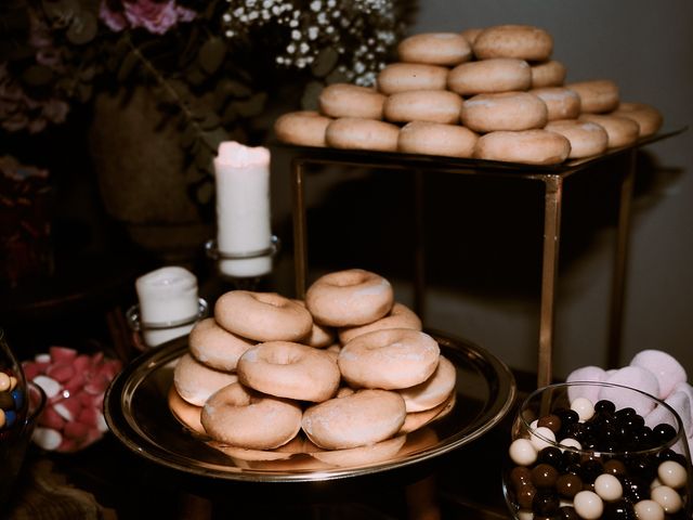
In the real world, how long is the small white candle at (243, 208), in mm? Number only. 137
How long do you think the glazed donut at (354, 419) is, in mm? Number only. 79
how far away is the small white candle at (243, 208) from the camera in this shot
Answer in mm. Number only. 1129
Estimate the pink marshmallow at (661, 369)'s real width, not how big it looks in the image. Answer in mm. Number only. 37
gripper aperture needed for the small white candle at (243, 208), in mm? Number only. 54
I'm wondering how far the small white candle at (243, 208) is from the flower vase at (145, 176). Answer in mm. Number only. 255
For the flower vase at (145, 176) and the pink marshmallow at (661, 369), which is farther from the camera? flower vase
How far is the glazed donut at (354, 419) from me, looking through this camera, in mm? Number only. 843
